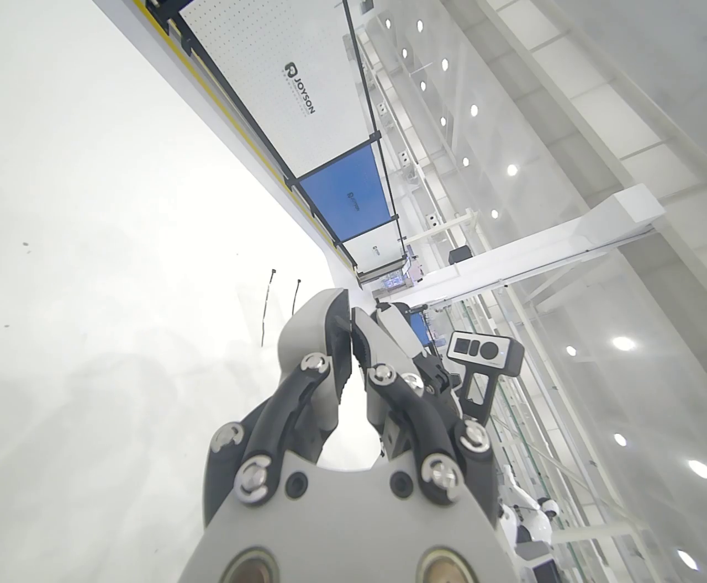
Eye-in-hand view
### How far away from the viewer does the surface at (565, 491) sit?
I'd say 4.08 meters.

### Which object, the surface at (537, 302) or the surface at (65, 436), has more distance to the camera?
The surface at (537, 302) is farther.

### Distance between the surface at (565, 491) and the surface at (541, 211) please
Around 4.59 meters.

### How far away does the surface at (539, 83) sit from the point where this was shot?
That's 2.99 meters.

